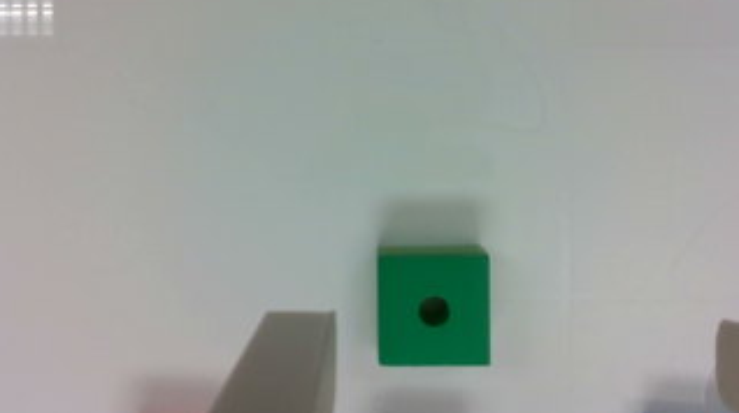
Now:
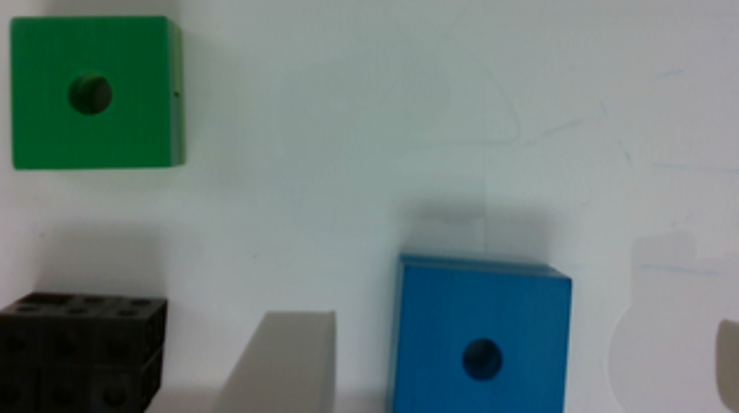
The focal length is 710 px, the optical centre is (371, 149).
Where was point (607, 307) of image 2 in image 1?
out of view
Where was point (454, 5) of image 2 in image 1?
[691, 227]
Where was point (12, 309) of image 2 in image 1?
out of view
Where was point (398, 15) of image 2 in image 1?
[647, 234]
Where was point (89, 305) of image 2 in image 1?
out of view
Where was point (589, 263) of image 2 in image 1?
out of view
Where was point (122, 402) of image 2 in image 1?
out of view
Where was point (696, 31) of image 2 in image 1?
out of view
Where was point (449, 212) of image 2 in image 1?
[685, 386]
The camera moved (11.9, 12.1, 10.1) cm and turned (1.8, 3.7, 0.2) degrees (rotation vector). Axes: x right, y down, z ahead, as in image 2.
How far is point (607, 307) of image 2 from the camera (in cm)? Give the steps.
Match in image 1: out of view, so can't triangulate
Depth by eye ≈ 32.2 cm
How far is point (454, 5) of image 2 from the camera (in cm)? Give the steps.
Match in image 1: (691, 227)
Lens distortion: small
Without the rotation = (691, 227) rotated by (-1.8, -3.7, -0.2) degrees = (639, 246)
Shift in y = 246 - 5 = 241 px
Pixels from centre = 246 - 149 = 97 px
Depth = (focal length × move down - pixels from centre × move ahead) / shift = (710 × 12.1 - 97 × 10.1) / 241 = (8591 - 979.7) / 241 = 7611.3 / 241 = 31.6 cm
